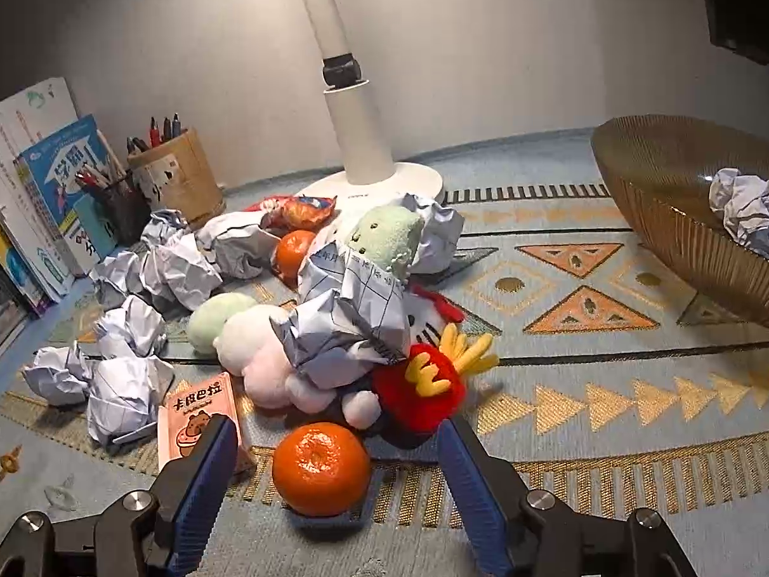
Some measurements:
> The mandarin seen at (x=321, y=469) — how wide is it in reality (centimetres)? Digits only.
3.9
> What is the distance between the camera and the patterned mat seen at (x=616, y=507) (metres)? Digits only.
0.112
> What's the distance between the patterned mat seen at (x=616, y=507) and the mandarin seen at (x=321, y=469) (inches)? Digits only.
4.8
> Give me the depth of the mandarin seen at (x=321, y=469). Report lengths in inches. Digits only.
5.4
